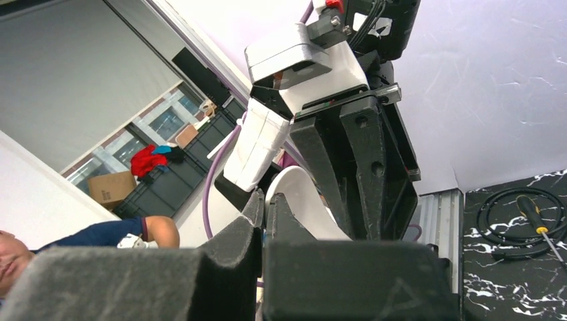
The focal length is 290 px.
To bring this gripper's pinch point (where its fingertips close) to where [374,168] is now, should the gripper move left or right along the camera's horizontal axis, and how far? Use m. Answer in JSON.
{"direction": "right", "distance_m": 0.067}

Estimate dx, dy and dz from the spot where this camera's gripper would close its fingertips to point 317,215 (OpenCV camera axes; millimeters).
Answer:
(29, 14, 30)

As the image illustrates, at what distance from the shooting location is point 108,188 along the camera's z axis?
2.047 meters

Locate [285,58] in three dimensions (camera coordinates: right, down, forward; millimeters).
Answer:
(1, -60, 165)

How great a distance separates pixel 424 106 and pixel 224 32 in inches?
18.22

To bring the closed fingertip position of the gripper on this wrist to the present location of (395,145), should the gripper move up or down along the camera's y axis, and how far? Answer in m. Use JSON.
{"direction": "up", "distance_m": 0.030}

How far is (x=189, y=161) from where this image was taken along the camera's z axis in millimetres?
2376

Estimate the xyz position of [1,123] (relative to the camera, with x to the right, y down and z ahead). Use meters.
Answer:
(-1.938, -0.275, 1.971)

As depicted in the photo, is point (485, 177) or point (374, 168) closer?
point (374, 168)

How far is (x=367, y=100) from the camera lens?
180 millimetres

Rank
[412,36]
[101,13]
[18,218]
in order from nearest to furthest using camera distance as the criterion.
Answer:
1. [412,36]
2. [18,218]
3. [101,13]

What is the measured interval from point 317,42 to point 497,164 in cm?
61.1

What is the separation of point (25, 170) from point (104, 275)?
7.406 feet

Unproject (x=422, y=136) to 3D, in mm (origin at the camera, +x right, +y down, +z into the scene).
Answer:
(300, -58, 625)

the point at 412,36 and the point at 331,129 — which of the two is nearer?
the point at 331,129

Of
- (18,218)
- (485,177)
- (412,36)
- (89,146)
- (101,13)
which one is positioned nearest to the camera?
(412,36)

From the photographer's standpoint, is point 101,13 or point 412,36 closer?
point 412,36

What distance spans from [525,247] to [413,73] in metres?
0.359

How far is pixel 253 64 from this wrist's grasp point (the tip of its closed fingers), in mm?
82

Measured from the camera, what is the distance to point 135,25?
2.755m

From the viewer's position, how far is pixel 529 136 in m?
0.534

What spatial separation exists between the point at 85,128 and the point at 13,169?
0.650 metres

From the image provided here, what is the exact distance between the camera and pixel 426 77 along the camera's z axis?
54.0cm

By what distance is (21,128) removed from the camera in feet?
6.627

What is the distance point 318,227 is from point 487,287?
478 millimetres

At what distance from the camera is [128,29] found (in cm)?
272.4

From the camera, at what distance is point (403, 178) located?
214 millimetres
